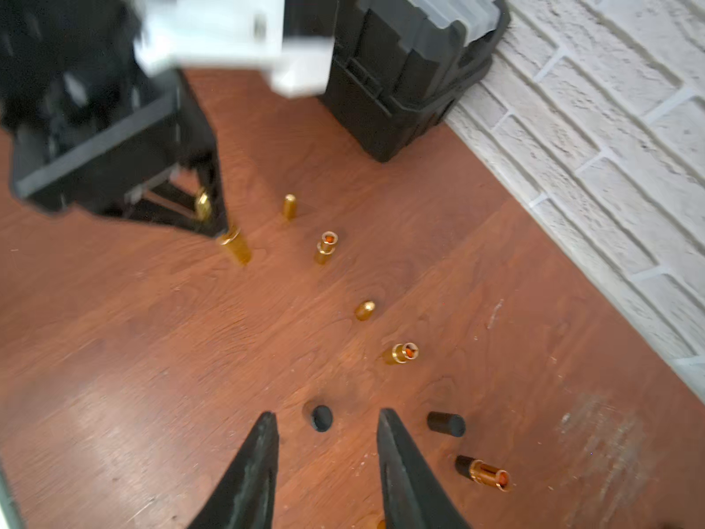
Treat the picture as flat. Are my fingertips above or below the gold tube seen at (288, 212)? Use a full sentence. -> In the picture, the fingertips are below the gold tube seen at (288, 212).
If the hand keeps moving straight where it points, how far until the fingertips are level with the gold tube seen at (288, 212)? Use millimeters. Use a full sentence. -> To be level with the gold tube seen at (288, 212), the gripper must still advance 316 millimeters.
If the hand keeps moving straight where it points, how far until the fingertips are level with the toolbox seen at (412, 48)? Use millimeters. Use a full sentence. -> To be level with the toolbox seen at (412, 48), the gripper must still advance 326 millimeters.
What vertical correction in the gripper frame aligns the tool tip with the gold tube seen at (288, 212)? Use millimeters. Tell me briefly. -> You'd move 34 millimeters down.
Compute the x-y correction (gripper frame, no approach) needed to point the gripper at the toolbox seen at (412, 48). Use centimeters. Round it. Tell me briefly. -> It's 8 centimeters to the right and 14 centimeters up.
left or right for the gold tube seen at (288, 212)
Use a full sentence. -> To line up with the gold tube seen at (288, 212), the gripper must shift left.
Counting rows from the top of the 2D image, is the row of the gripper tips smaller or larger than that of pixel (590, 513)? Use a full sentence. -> The row number is smaller for the gripper tips.
